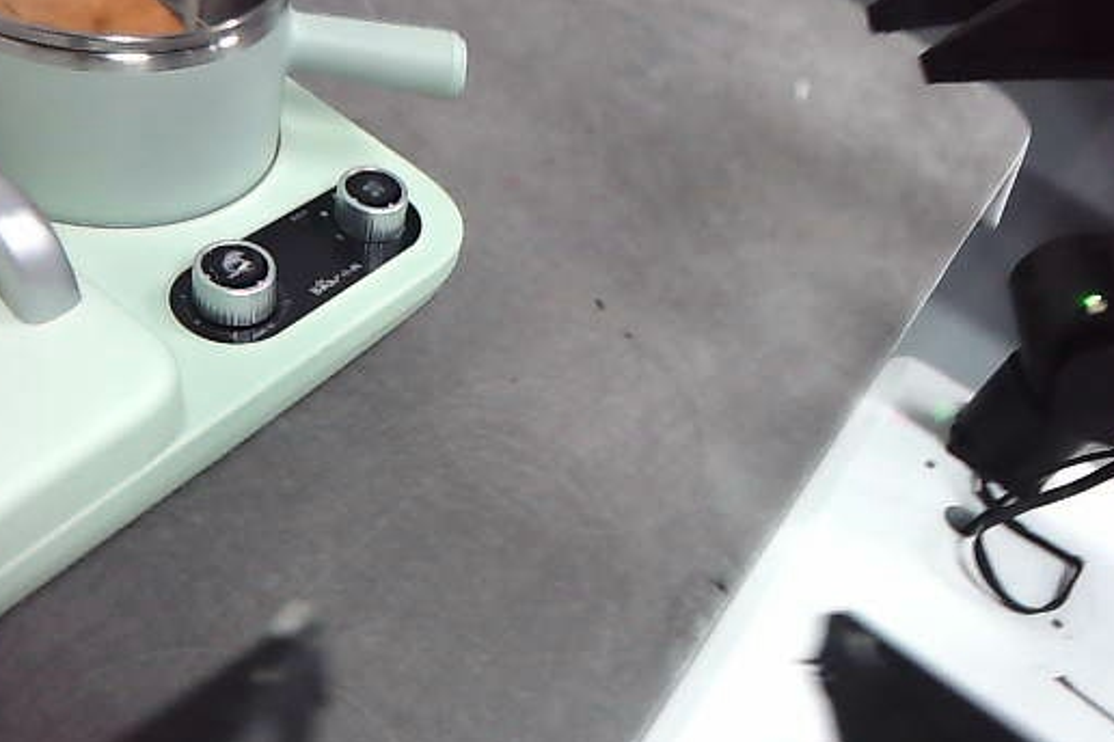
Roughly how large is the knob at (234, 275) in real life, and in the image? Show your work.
Actual size ≈ 3.6 cm
Endpoints: (234, 242), (234, 326)
Size in pixels = 326 − 242 = 84 px
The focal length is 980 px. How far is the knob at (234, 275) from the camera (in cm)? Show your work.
Depth = focal length × actual size / size in pixels = 980 × 3.6 / 84 = 42.0 cm
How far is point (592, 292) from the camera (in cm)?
57.1
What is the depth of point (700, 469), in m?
0.510
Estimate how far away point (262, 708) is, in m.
0.100
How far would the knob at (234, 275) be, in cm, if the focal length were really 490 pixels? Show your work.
Depth = focal length × actual size / size in pixels = 490 × 3.6 / 84 = 21.0 cm
